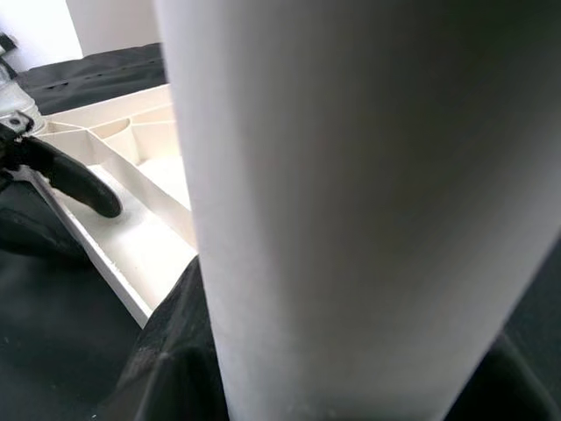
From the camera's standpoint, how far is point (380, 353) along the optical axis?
59 mm

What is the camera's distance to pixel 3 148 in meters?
0.246

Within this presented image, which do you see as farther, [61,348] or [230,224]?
[61,348]

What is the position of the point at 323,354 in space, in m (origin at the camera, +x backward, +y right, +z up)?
(-0.060, 0.007, -0.025)

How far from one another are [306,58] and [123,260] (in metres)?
0.213

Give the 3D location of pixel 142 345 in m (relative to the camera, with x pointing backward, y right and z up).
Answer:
(-0.064, -0.025, -0.025)

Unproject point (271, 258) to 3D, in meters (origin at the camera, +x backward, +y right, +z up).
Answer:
(-0.054, -0.001, -0.008)

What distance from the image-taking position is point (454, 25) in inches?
1.46

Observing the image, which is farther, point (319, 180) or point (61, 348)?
point (61, 348)

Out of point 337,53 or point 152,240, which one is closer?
point 337,53

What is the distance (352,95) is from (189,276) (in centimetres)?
5.4

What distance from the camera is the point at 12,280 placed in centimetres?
21.5

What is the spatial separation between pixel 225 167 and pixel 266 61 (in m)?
0.016

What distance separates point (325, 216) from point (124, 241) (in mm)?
218

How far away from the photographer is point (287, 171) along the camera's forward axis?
47 mm

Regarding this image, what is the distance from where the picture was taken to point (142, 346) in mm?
64

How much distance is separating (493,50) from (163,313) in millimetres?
66

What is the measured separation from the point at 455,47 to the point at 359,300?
3.6 centimetres

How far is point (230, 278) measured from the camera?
2.34 inches

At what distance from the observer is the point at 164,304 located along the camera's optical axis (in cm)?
7.3

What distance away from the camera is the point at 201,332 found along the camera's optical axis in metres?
0.063
